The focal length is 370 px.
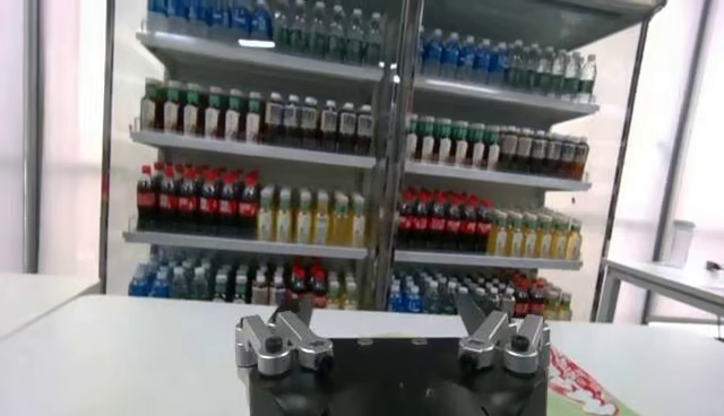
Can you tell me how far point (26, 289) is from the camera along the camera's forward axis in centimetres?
59.3

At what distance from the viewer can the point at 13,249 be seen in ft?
6.090

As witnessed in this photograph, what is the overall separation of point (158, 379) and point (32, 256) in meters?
2.061

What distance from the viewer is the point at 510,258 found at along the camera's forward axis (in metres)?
1.591

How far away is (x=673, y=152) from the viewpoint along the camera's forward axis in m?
2.378

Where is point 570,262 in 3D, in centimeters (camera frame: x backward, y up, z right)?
(-163.4, -21.4, 91.9)

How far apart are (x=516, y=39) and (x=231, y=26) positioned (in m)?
1.257

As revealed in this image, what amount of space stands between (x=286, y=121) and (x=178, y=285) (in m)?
0.734

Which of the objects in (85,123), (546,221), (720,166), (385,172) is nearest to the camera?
(385,172)

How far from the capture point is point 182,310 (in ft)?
1.919

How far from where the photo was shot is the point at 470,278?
69.96 inches

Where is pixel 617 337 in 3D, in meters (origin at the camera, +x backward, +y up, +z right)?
(-0.676, -0.225, 0.466)

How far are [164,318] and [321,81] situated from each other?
4.246 feet

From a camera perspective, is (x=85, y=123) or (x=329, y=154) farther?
(x=85, y=123)

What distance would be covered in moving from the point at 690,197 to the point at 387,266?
90.32 inches

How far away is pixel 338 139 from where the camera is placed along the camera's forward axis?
4.875 ft

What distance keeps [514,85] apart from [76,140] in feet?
7.075

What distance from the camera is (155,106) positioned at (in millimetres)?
1343

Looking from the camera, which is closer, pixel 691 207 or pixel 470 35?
pixel 470 35

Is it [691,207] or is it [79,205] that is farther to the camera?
[691,207]

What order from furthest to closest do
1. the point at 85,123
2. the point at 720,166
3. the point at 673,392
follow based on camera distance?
the point at 720,166 → the point at 85,123 → the point at 673,392

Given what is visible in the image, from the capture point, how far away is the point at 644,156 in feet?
7.753

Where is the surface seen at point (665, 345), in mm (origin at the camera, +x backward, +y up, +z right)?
(-670, -238, 551)
